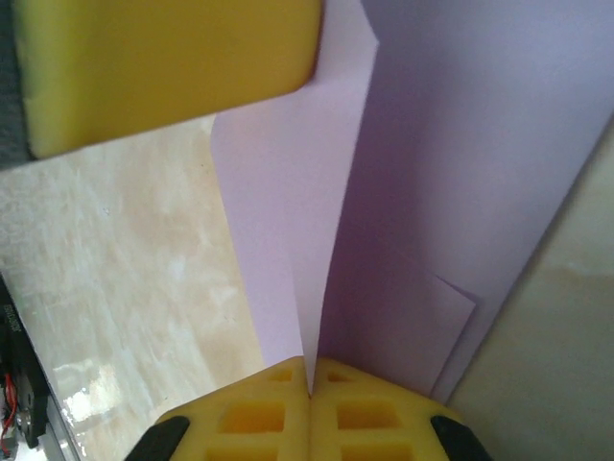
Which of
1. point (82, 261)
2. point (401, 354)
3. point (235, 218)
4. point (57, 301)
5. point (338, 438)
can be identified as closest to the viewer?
point (338, 438)

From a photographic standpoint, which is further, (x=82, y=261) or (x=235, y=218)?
(x=82, y=261)

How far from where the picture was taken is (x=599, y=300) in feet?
0.189

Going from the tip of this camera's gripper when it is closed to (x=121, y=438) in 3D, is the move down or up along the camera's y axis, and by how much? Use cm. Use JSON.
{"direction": "down", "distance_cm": 7.2}

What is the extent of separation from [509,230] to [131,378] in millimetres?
182

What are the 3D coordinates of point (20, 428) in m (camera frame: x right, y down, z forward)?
(-0.256, 0.173, 0.334)

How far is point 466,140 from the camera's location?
0.067m

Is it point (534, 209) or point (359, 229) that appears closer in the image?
point (534, 209)

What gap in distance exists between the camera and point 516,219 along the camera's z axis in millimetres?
64

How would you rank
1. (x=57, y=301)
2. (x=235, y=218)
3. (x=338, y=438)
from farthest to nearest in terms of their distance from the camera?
(x=57, y=301) > (x=235, y=218) > (x=338, y=438)

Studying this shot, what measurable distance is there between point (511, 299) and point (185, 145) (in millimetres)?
112

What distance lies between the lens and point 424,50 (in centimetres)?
6.9

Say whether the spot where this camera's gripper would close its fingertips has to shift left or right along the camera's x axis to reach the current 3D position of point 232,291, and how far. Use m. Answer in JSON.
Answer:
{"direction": "left", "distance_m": 0.025}

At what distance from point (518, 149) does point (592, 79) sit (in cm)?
1.3

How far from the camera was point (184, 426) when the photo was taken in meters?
0.061

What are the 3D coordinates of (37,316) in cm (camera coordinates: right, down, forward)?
(-21.6, 6.5, 29.9)

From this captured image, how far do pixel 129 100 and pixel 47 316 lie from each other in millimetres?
306

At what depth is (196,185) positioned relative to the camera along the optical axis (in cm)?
13.1

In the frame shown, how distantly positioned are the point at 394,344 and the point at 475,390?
1.8 cm

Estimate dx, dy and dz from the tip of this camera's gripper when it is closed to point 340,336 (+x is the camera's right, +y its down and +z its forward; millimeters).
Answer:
(7, -11, -3)

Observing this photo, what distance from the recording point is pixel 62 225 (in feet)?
0.775

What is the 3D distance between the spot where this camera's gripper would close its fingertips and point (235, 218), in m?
0.052

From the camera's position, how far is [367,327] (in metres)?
0.085

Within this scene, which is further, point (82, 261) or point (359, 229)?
point (82, 261)

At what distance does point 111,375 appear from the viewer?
200 millimetres

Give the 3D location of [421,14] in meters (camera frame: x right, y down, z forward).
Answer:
(0.021, -0.040, 0.069)

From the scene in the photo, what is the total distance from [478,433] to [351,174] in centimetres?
5.7
